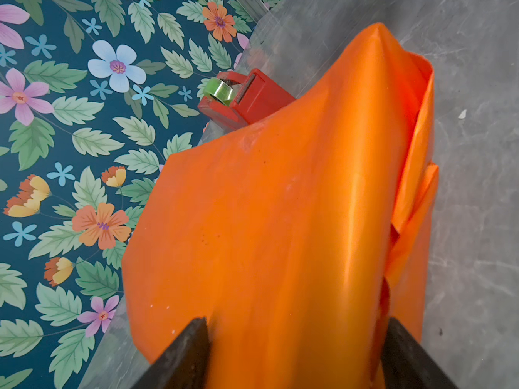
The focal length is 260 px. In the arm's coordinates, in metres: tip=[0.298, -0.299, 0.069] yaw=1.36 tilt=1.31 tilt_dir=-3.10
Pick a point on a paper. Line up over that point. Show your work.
Paper: pixel (281, 193)
Going straight down, the gripper lands at: (294, 336)
Error right in the picture ≈ 0.011 m (as if seen from straight overhead; perspective puts the point's pixel left of the landing spot)
Error up in the picture ≈ 0.046 m
Picture right, in the arm's axes = (cos(yaw), sin(yaw)) = (cos(1.36), sin(1.36)) = (0.209, 0.978)
Picture up, in the arm's axes = (-sin(yaw), cos(yaw)) = (-0.978, 0.209)
Move = error right × picture right + error up × picture up = 0.011 × (0.209, 0.978) + 0.046 × (-0.978, 0.209) = (-0.043, 0.020) m
Goal = tip + move = (0.298, -0.299) + (-0.043, 0.020) = (0.255, -0.279) m
Distance to move = √((-0.043)² + 0.020²) = 0.047 m
Lined up to begin with (within 0.02 m)? 0.047 ≥ 0.02, so no
